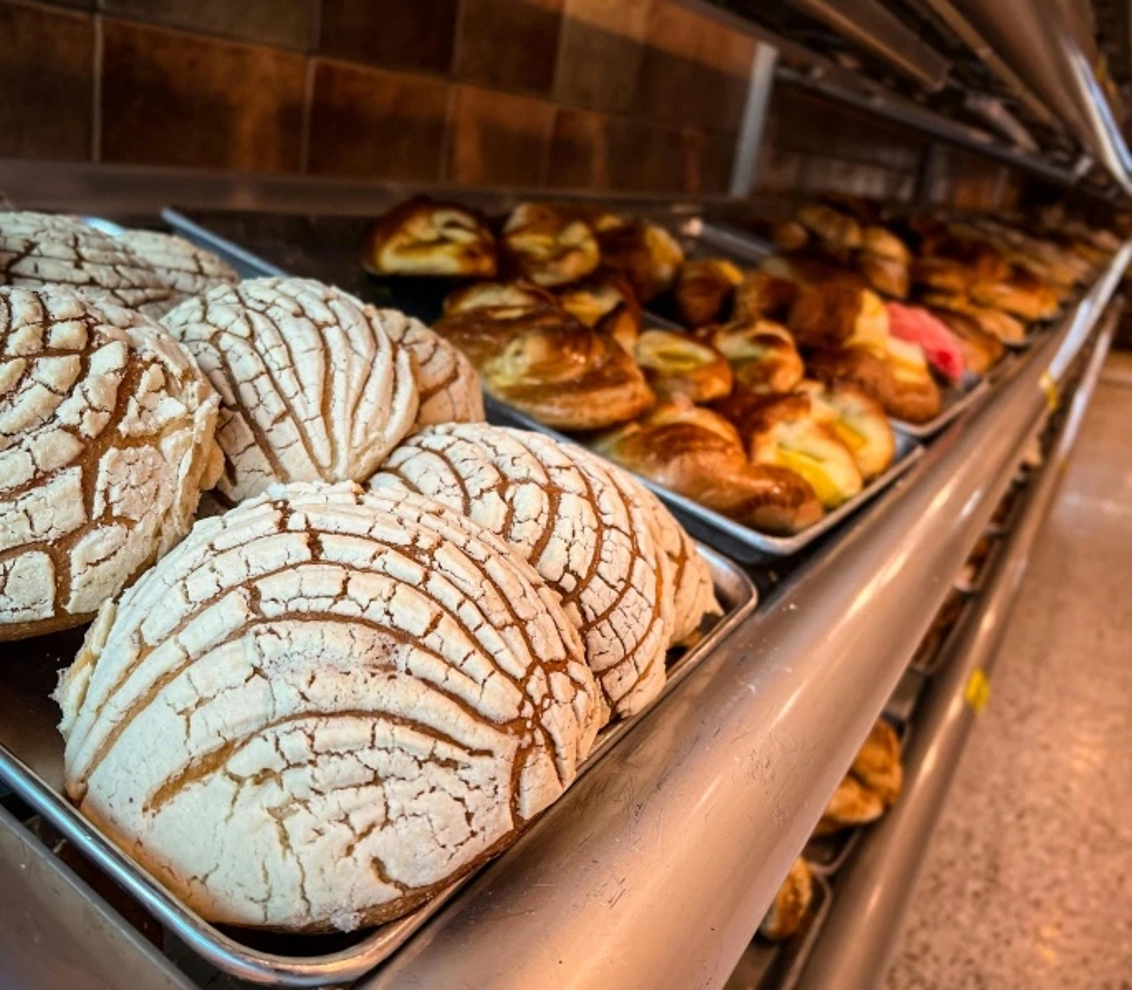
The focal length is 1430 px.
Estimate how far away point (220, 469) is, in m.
0.448
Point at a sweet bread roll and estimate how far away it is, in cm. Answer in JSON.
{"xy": [325, 709], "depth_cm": 38.5}
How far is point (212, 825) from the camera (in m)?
0.383
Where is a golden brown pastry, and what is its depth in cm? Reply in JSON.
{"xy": [712, 467], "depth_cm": 63.7}
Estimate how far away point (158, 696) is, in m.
0.390
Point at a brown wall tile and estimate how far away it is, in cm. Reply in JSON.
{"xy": [199, 101], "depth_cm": 81.3}
